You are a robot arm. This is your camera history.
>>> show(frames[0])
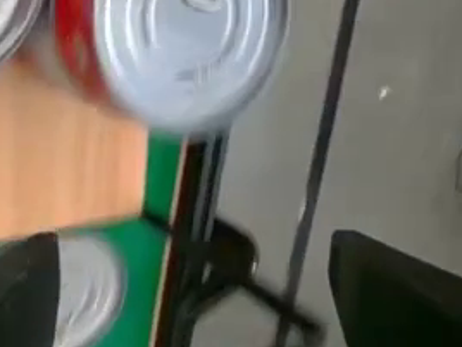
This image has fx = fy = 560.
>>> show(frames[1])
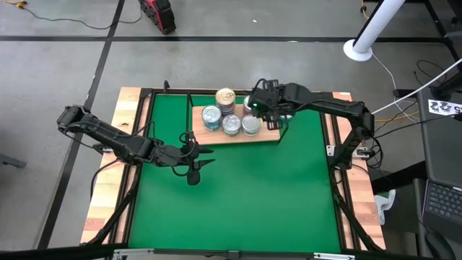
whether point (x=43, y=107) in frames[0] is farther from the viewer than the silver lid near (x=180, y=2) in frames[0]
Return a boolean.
true

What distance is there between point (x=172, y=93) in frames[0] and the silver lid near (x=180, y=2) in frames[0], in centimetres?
3.2 centimeters

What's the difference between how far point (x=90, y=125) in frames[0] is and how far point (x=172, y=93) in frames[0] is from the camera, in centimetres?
8.9 centimeters

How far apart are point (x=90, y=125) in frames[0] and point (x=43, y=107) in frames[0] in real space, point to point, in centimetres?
2.9 centimeters

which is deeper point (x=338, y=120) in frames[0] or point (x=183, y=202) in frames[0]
point (x=338, y=120) in frames[0]

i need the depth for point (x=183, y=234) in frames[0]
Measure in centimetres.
40.0 centimeters

